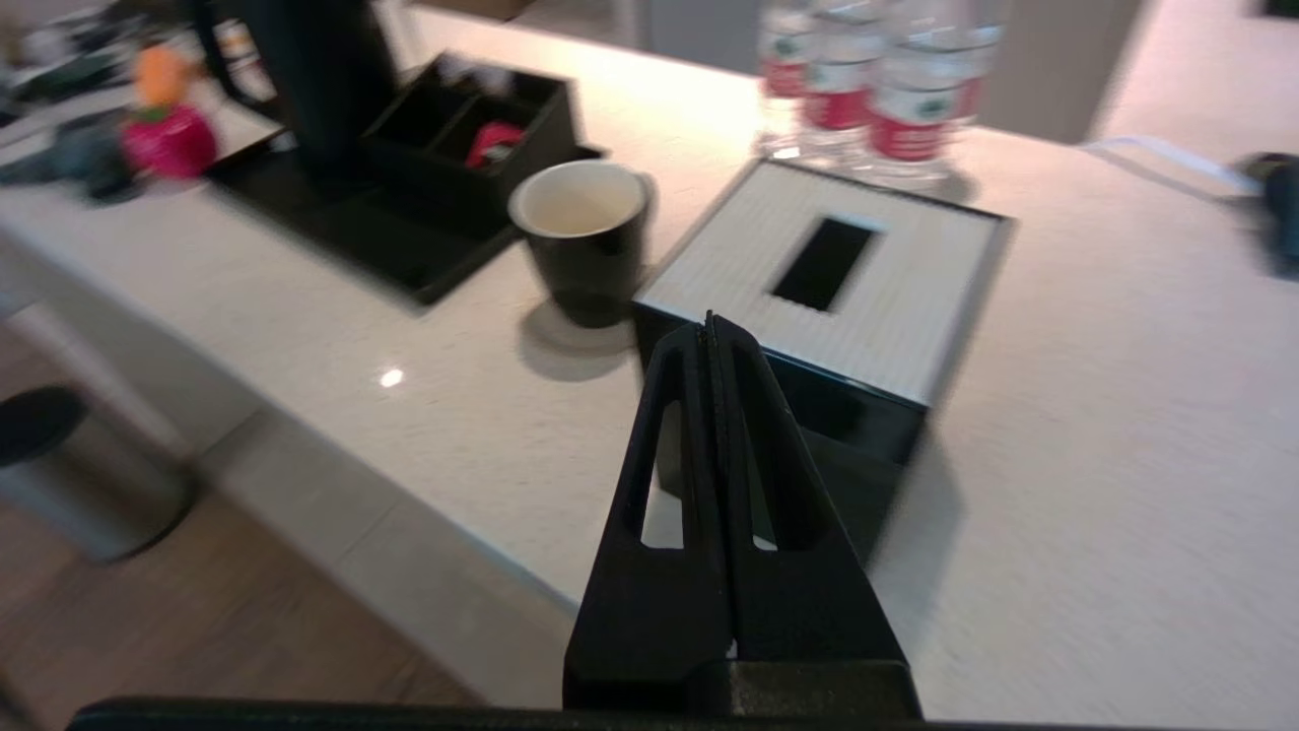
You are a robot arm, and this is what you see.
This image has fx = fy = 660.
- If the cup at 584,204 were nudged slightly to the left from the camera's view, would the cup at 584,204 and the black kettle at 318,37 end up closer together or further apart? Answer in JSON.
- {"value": "closer together"}
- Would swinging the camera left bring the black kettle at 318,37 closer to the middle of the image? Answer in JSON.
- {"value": "yes"}
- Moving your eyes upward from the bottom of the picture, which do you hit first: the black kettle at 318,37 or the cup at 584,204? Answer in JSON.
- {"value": "the cup"}
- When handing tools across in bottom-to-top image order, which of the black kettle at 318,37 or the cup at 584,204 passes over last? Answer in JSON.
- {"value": "the black kettle"}
